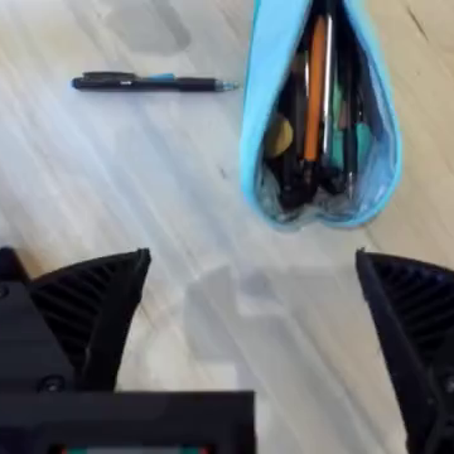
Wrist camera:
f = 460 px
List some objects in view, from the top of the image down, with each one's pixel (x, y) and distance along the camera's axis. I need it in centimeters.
- light blue pencil case: [279, 25]; 34.2 cm
- orange pen: [317, 66]; 36.4 cm
- black pen: [90, 81]; 40.3 cm
- black pen: [352, 95]; 37.0 cm
- silver pen: [328, 119]; 36.4 cm

